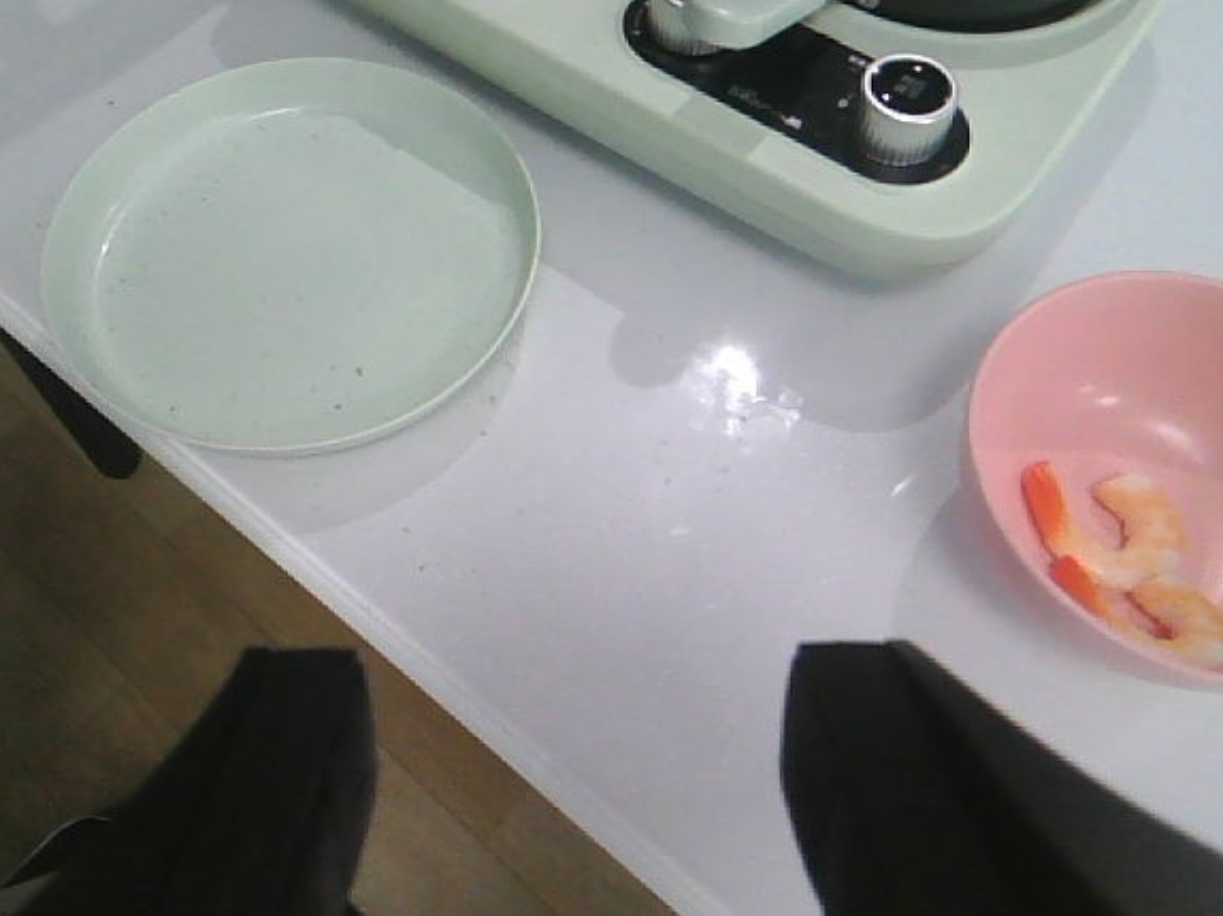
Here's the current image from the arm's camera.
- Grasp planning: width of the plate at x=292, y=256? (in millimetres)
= 184
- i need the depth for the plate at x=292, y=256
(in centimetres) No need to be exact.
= 41
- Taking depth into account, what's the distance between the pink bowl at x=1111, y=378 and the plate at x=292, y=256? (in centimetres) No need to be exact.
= 30
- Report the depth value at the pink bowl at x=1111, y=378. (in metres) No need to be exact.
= 0.35
